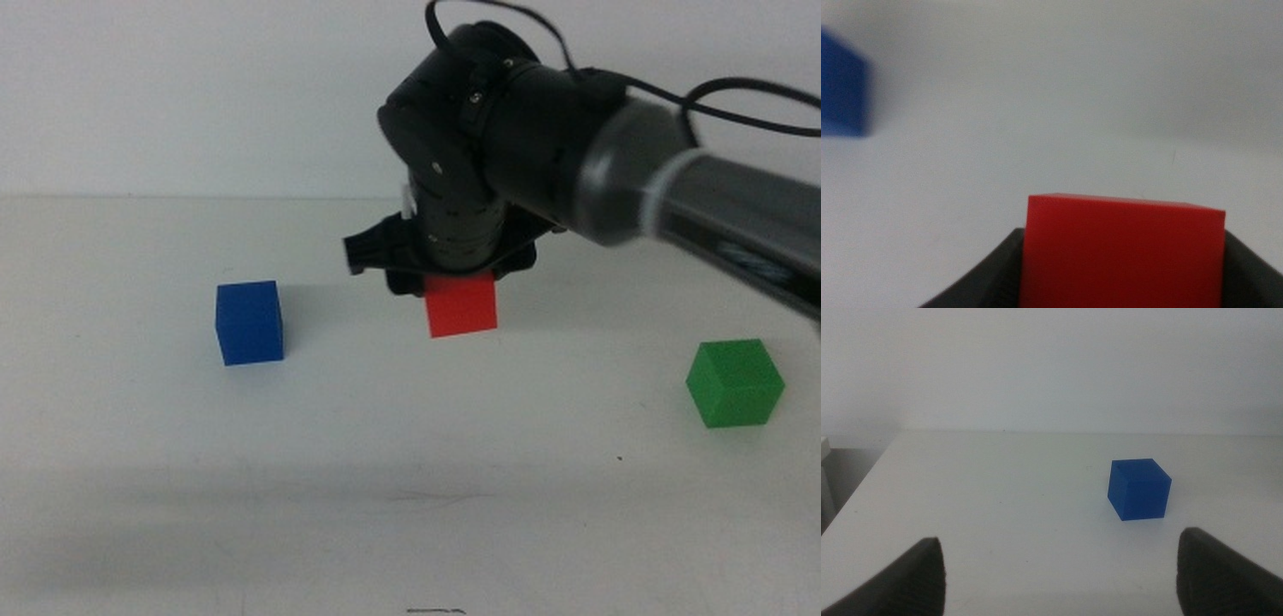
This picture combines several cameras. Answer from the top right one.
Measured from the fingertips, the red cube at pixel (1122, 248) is 0.9 inches away.
